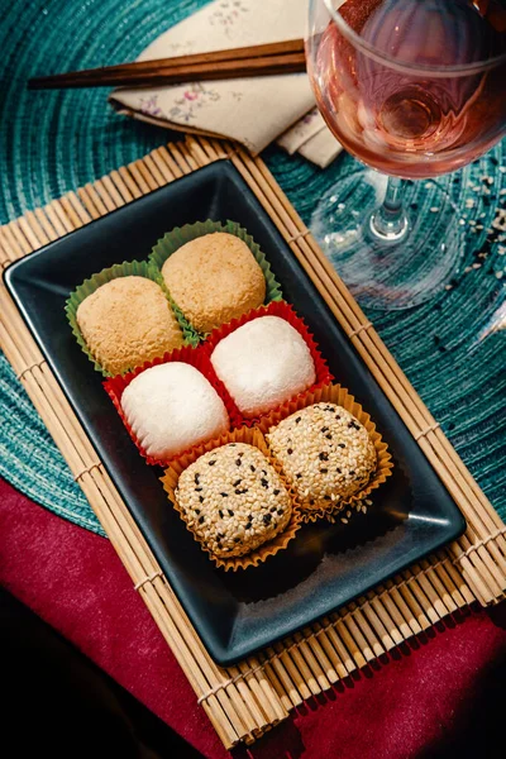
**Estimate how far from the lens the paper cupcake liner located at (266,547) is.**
approx. 54.3 cm

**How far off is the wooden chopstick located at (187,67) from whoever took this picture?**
approx. 60.8 cm

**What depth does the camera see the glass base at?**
approx. 61.2 cm

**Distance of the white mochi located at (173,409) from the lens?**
approx. 54.9 cm

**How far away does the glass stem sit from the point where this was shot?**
approx. 59.7 cm

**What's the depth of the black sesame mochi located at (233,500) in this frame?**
approx. 53.6 cm

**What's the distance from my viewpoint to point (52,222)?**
approx. 60.3 cm

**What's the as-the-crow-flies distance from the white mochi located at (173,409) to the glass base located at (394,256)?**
approx. 14.2 cm

